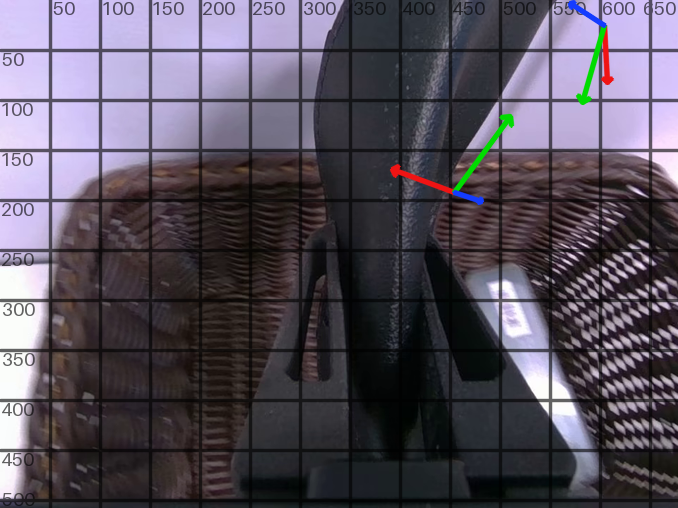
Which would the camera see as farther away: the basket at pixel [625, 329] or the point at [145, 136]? The basket at pixel [625, 329].
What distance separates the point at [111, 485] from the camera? 7.4 inches.
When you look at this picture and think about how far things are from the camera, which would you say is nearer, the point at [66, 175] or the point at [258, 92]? The point at [258, 92].
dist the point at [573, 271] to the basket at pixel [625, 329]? 1.8 inches.
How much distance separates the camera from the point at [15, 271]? 11.5 inches.
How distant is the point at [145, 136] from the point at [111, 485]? 6.0 inches.
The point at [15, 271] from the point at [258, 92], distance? 8.6 inches.
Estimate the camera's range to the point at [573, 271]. 11.2 inches.
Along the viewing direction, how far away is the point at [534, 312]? 11.1 inches.
